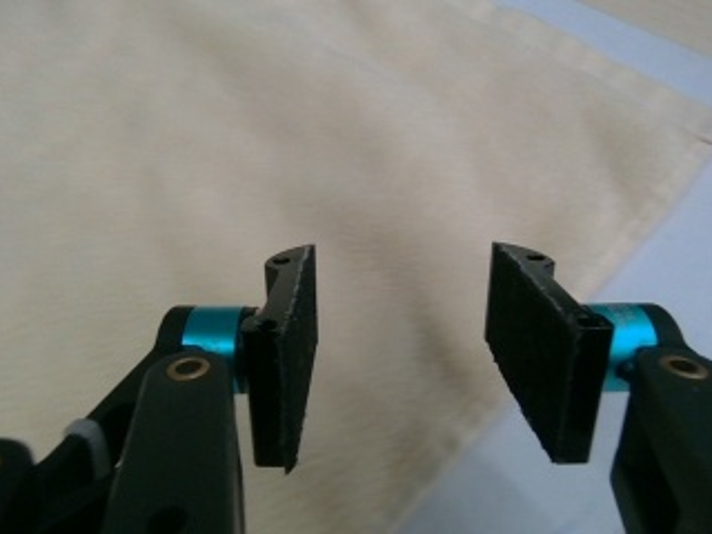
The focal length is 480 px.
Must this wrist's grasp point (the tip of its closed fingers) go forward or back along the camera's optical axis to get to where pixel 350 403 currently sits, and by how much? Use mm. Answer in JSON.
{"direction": "forward", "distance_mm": 25}

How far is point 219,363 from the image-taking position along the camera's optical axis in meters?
0.069

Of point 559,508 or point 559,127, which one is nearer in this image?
point 559,508

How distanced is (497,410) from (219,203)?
0.111 meters

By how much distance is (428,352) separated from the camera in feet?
0.469

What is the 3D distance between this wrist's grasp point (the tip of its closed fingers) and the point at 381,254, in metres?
0.046

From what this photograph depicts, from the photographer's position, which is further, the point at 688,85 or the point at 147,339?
the point at 688,85

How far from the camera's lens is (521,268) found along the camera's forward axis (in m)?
0.089

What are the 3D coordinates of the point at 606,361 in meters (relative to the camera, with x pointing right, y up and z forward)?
(0.037, -0.014, 0.072)

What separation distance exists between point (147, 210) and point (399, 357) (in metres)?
0.100

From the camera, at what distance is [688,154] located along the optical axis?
17.1 centimetres

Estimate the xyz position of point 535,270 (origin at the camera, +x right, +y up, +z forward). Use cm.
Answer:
(3.3, -0.1, 8.9)

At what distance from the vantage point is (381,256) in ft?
0.514

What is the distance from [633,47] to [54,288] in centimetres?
23.4

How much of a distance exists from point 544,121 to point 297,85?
0.310 ft

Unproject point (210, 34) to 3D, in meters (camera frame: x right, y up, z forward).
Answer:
(-0.063, 0.100, 0.206)

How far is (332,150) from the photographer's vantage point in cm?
17.2

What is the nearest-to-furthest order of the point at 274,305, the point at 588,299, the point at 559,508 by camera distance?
the point at 274,305 < the point at 559,508 < the point at 588,299

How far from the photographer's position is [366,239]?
0.159m

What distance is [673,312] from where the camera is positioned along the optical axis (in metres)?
0.145

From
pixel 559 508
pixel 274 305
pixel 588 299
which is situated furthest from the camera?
pixel 588 299

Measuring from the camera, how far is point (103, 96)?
0.639 feet

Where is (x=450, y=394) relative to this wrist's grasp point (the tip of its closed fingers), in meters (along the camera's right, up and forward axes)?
(0.019, -0.028, 0.025)

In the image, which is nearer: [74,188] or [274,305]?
[274,305]

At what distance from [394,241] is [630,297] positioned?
74 millimetres

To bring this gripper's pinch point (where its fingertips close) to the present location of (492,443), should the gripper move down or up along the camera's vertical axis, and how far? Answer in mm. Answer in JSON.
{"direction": "down", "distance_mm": 40}

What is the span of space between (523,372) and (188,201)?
126 millimetres
